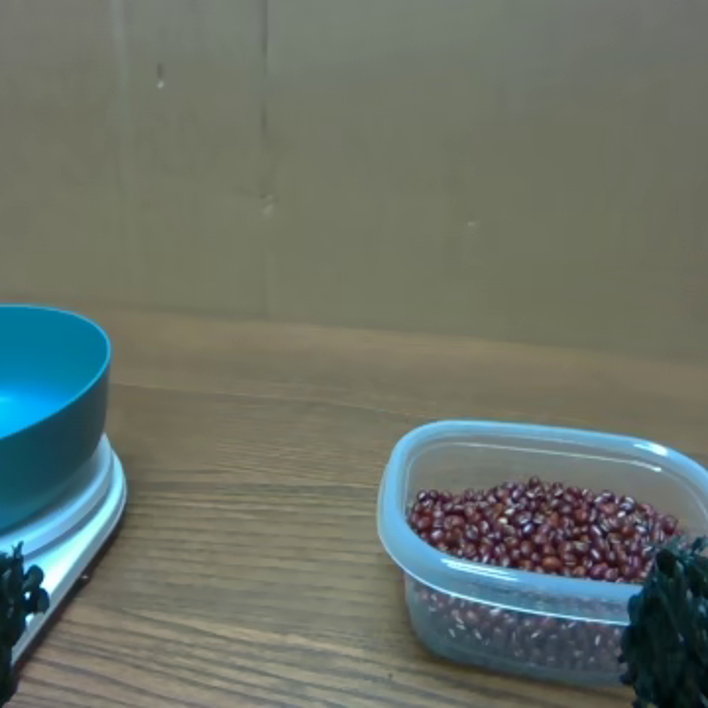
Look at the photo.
If we want the gripper farther from the dark red-brown beans at 543,530, do we nudge it right or left?
Answer:
left
From the camera's perspective, does the hand sit right or left of the white scale at 79,522?
Answer:
right
